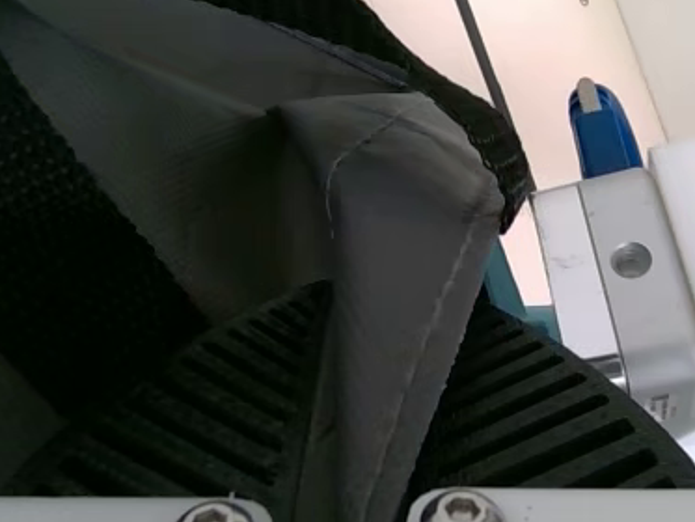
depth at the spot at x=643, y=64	80.0 centimetres
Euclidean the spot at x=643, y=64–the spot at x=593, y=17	9.3 centimetres
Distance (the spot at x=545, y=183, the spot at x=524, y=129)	5.0 centimetres
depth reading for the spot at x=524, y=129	61.4 centimetres
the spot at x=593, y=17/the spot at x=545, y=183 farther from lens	the spot at x=593, y=17
